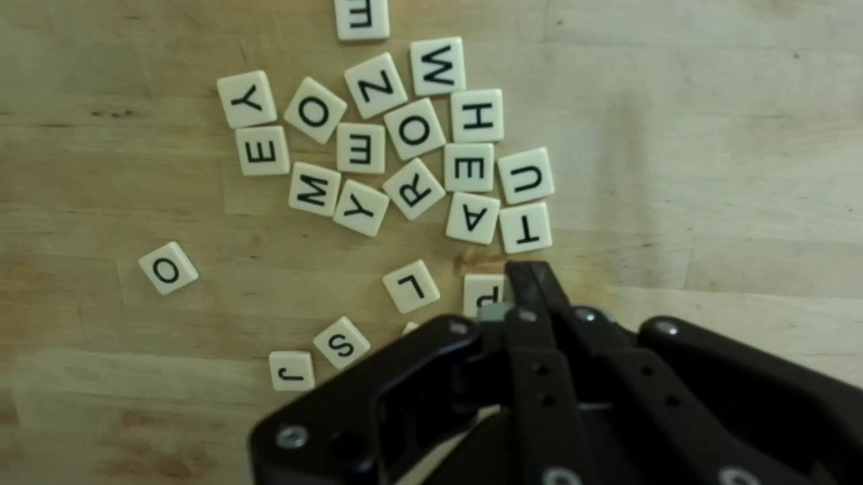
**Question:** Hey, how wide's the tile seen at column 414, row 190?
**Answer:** 1.9 cm

